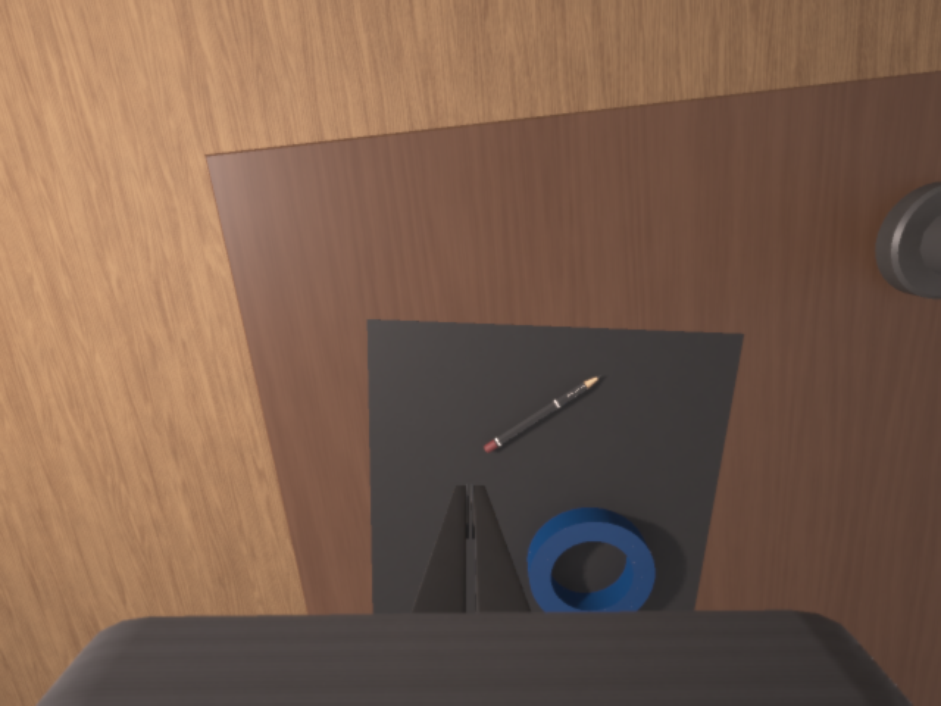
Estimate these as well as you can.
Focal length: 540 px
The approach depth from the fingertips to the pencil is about 298 millimetres.
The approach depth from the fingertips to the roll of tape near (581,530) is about 278 millimetres.
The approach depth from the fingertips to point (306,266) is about 312 millimetres.
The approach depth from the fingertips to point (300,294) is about 312 millimetres.
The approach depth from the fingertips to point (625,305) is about 305 millimetres.
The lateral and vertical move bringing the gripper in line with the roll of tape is 101 millimetres right and 208 millimetres down.
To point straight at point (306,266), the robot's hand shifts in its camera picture up.
